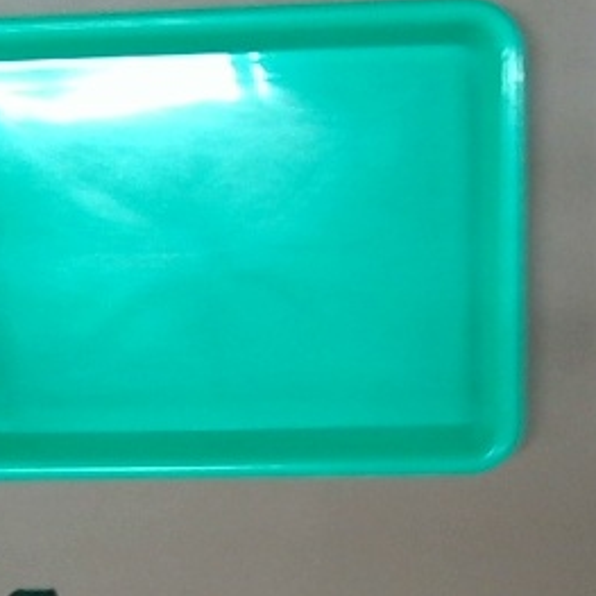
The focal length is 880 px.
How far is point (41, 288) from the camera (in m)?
0.497
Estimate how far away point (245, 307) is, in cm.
49.5
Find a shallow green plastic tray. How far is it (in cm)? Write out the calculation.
Pixel: (209, 241)
Endpoints: (197, 12), (203, 472)
Span in the image = √((203 − 197)² + (472 − 12)²) = 460 px
Real span ≈ 24.8 cm
Depth = focal length × real span / span in the image = 880 × 24.8 / 460 = 47.4 cm
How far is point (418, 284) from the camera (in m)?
0.490
